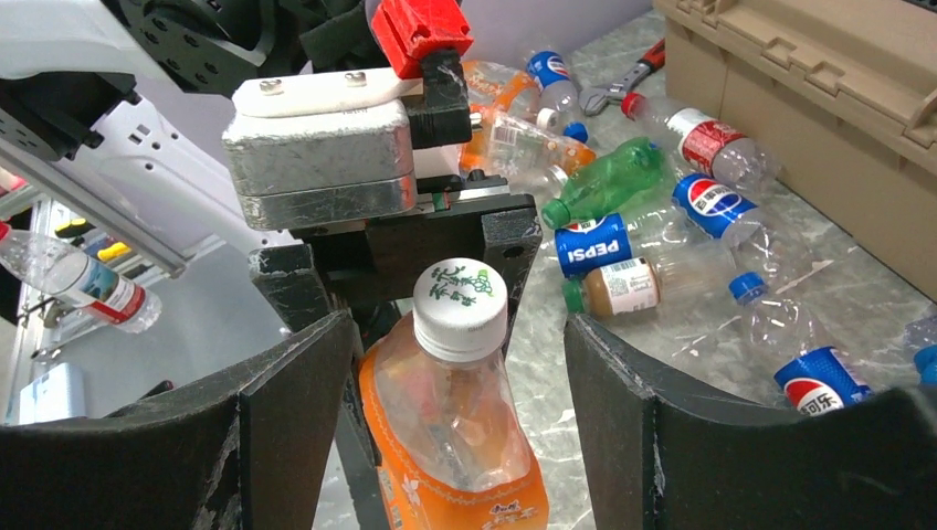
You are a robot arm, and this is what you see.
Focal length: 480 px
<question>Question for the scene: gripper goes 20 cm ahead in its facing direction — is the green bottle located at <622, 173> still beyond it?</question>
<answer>Yes.</answer>
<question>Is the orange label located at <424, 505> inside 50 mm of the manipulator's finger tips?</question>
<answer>No.</answer>
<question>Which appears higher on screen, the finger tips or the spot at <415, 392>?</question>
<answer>The finger tips.</answer>
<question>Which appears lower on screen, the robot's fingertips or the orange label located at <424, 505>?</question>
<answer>The orange label located at <424, 505>.</answer>
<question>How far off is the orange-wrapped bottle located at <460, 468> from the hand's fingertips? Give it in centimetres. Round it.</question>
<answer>5 cm.</answer>
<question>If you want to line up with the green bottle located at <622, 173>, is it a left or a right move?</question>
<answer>Right.</answer>
